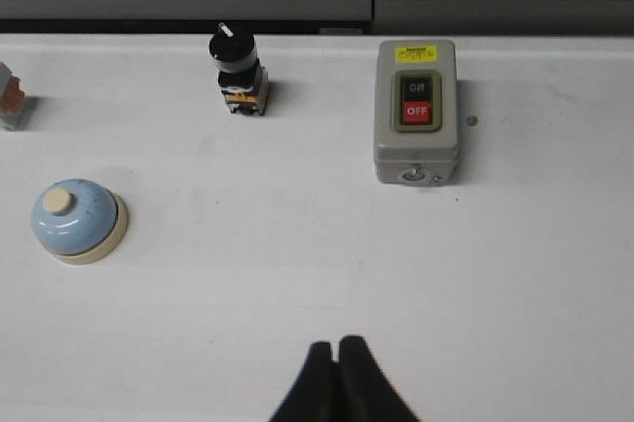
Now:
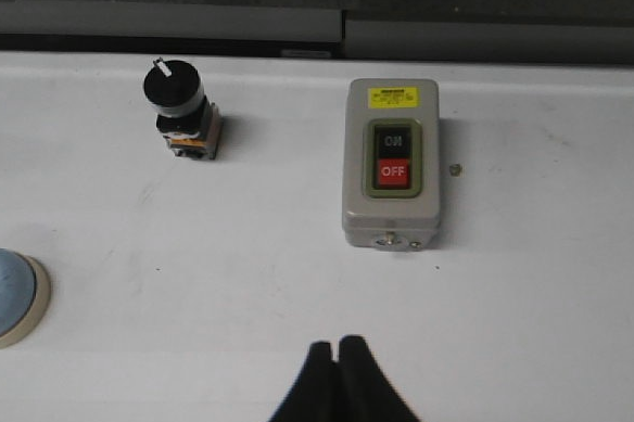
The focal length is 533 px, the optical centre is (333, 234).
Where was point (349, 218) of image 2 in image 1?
[379, 150]
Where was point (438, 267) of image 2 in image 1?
[456, 199]
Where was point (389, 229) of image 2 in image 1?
[414, 161]
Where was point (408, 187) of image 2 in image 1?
[430, 123]
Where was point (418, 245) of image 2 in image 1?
[440, 180]
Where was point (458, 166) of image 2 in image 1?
[474, 118]
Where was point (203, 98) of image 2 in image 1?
[256, 59]
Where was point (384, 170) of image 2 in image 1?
[409, 110]
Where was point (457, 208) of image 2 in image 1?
[473, 152]
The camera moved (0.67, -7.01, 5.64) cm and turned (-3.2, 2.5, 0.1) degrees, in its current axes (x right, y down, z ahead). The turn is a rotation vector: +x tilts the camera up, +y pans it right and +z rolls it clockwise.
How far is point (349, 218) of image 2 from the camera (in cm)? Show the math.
In image 1: (379, 150)
Lens distortion: small
With the camera's turn undone = (379, 150) rotated by (3.2, -2.5, -0.1) degrees = (356, 119)
Parallax in y = 119 - 218 = -99 px
Pixels from centre = 119 - 234 = -115 px
Depth = (focal length · move down - pixels from centre · move ahead) / parallax = (533 · (-7.01) - (-115) · 5.64) / (-99) = (-3736.33 - (-648.6)) / (-99) = -3087.73 / (-99) = 31.2 cm
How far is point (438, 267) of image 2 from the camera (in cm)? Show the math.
In image 1: (456, 199)
Lens distortion: small
With the camera's turn undone = (456, 199) rotated by (3.2, -2.5, -0.1) degrees = (432, 169)
Parallax in y = 169 - 267 = -98 px
Pixels from centre = 169 - 234 = -65 px
Depth = (focal length · move down - pixels from centre · move ahead) / parallax = (533 · (-7.01) - (-65) · 5.64) / (-98) = (-3736.33 - (-366.6)) / (-98) = -3369.73 / (-98) = 34.4 cm
